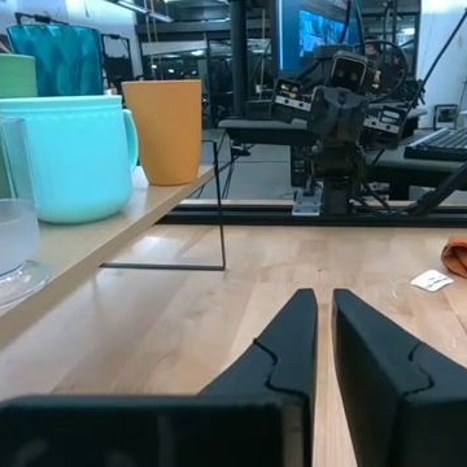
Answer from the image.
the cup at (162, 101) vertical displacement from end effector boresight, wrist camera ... up 1.6in
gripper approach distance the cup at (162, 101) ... 12.5in
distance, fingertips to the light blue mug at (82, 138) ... 9.8in
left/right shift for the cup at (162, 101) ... left 5.0in
